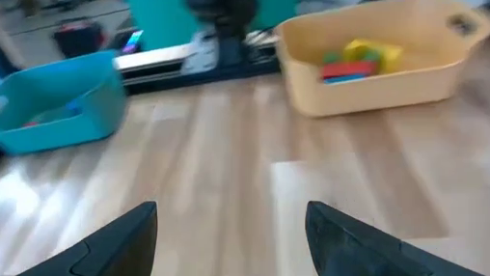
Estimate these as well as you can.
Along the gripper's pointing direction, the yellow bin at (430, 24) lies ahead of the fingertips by 32.9 centimetres.
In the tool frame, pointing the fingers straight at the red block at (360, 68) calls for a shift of 17.9 centimetres to the right and 3.5 centimetres up.
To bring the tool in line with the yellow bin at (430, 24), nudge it right.
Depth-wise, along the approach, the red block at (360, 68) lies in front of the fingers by 30.6 centimetres.
